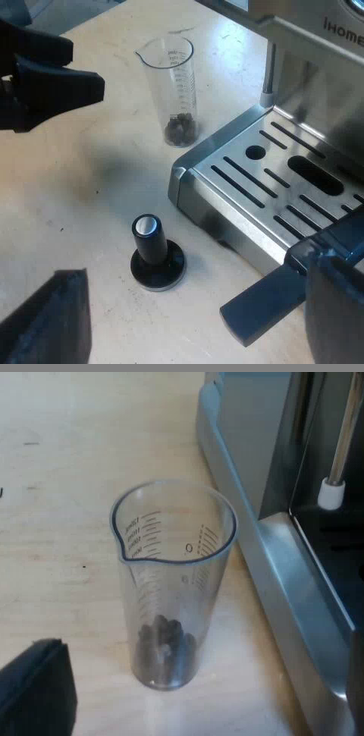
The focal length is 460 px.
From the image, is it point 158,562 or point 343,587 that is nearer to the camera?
point 158,562

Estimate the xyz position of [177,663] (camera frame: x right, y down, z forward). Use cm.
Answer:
(-0.2, 5.7, 23.8)

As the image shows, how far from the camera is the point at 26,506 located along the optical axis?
354 mm

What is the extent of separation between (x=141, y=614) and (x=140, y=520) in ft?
0.14

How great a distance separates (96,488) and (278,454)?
170 millimetres

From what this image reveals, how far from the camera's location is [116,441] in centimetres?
42.5

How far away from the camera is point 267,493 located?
27.5cm

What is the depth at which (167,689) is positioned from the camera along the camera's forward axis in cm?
25.4

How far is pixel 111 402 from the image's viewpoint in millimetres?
476

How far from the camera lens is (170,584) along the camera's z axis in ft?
0.60

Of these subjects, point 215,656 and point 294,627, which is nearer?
point 294,627

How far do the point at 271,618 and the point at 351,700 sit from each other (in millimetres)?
148

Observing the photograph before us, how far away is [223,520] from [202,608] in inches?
1.61

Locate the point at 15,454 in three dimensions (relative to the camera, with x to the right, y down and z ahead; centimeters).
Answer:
(-14.1, -8.4, 39.9)

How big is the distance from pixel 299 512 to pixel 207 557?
0.13 m

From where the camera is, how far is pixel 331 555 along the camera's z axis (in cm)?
26.1

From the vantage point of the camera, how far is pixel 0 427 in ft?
1.40

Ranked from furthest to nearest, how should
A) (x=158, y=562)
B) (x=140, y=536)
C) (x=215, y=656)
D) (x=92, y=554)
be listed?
(x=92, y=554) → (x=215, y=656) → (x=140, y=536) → (x=158, y=562)

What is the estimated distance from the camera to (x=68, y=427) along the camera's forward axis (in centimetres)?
43.5

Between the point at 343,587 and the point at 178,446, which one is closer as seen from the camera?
the point at 343,587

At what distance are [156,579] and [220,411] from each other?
0.21 meters

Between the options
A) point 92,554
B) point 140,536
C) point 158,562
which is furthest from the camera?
point 92,554

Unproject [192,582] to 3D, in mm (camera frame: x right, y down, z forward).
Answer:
(4, 11, 183)
